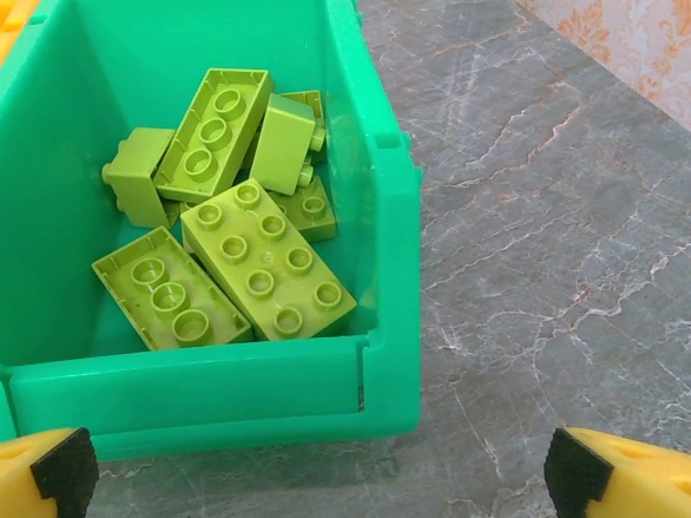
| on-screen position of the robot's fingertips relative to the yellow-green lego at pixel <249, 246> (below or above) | below |
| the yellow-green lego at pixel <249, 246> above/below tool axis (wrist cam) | 0.01 m up |
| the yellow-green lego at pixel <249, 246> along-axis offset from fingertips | 0.08 m |
